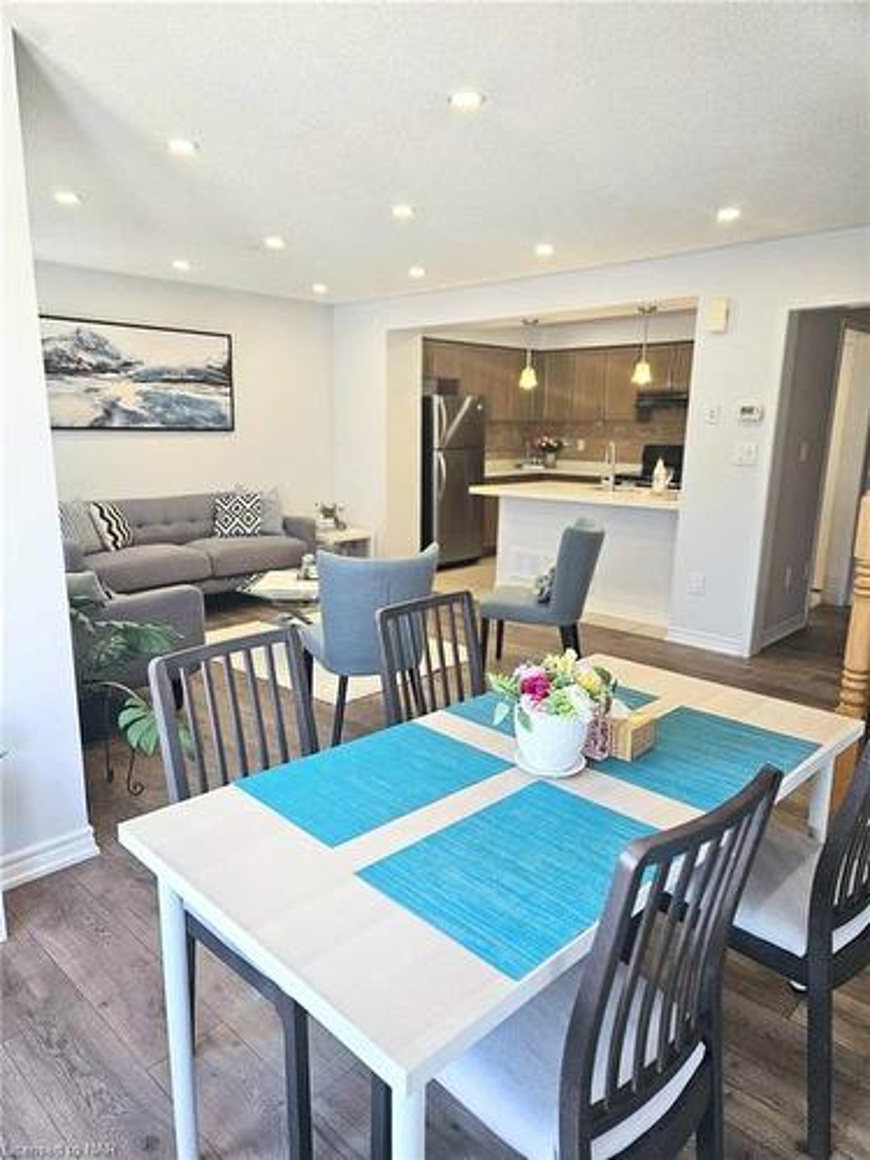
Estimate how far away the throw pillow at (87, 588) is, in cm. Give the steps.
Opposite edges: (67, 594), (106, 594)
Actual size ~ 16.2 cm
Apparent size = 106 - 67 = 39 px
Focal length ~ 740 px
Depth = focal length * actual size / apparent size = 740 * 16.2 / 39 = 307.4 cm
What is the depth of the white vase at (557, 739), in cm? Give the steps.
Opposite edges: (514, 731), (589, 731)
Actual size ~ 15.8 cm
Apparent size = 589 - 514 = 75 px
Depth = focal length * actual size / apparent size = 740 * 15.8 / 75 = 155.9 cm
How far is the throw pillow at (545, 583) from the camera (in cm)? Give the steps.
Opposite edges: (551, 567), (545, 603)
Actual size ~ 21.6 cm
Apparent size = sqrt((551 - 545)**2 + (603 - 567)**2) = 36 px
Depth = focal length * actual size / apparent size = 740 * 21.6 / 36 = 444.0 cm
